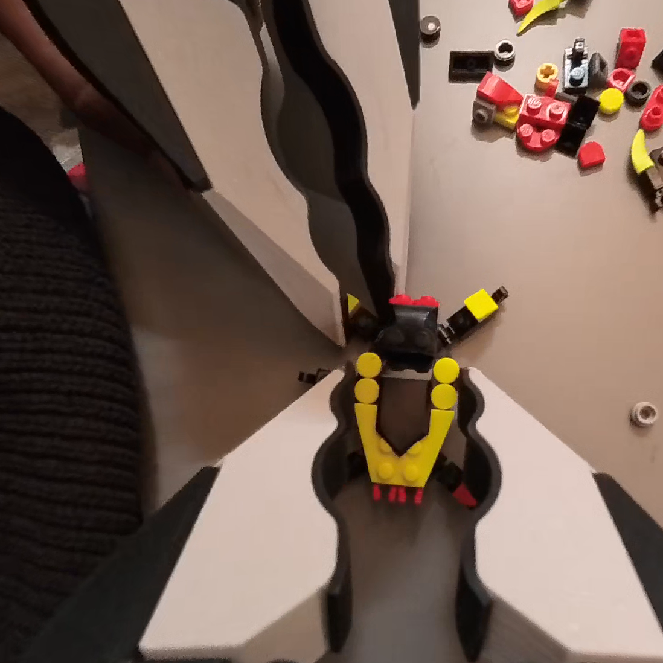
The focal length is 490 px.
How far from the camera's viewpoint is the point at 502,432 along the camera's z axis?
9.6 centimetres

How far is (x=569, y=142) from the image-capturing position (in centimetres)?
17.4

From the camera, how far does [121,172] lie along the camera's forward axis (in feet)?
0.73

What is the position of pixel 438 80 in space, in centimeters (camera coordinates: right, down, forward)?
(4.3, -9.0, 19.7)

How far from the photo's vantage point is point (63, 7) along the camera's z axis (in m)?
0.11

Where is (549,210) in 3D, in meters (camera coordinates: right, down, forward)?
(0.079, -0.041, 0.172)

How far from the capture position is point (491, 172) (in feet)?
0.59

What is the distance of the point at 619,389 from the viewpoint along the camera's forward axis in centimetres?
14.8

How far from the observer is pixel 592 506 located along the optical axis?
7.4cm

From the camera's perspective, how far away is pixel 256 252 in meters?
0.14

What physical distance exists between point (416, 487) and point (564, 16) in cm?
18.0

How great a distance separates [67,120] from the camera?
0.24 m

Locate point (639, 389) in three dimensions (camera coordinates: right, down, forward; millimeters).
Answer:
(103, 20, 146)
